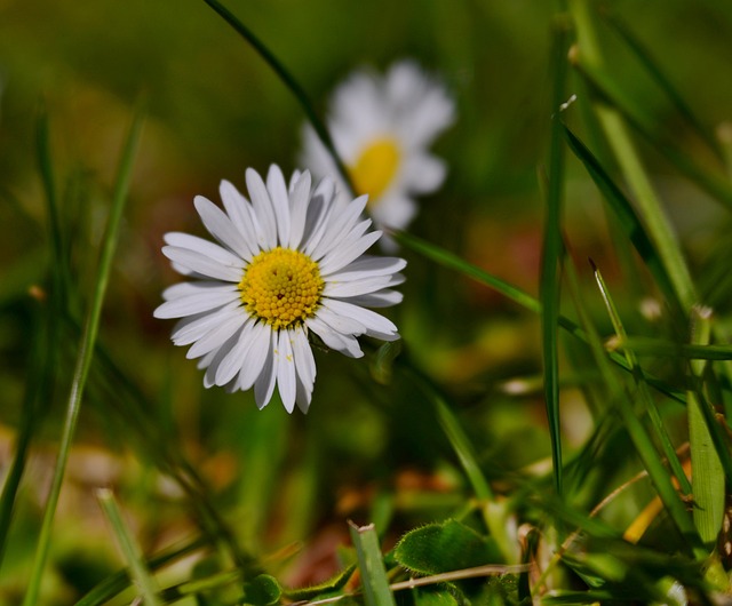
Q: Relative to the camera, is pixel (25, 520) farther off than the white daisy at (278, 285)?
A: yes
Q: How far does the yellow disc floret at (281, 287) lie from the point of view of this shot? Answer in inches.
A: The camera sees the yellow disc floret at (281, 287) at a depth of 3.9 inches.
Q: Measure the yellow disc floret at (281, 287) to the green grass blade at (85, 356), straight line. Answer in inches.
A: The yellow disc floret at (281, 287) and the green grass blade at (85, 356) sit about 0.8 inches from each other.
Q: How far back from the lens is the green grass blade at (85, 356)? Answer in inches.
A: The z-distance from the camera to the green grass blade at (85, 356) is 4.2 inches.
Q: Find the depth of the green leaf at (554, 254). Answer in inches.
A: The depth of the green leaf at (554, 254) is 3.9 inches.
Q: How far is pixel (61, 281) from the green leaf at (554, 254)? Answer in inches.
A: The vector from pixel (61, 281) to the green leaf at (554, 254) has a length of 2.0 inches.
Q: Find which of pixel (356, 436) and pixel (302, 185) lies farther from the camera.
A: Between pixel (356, 436) and pixel (302, 185), the one lying at greater depth is pixel (356, 436).
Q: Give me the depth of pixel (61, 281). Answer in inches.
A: The estimated depth of pixel (61, 281) from the camera is 4.5 inches.
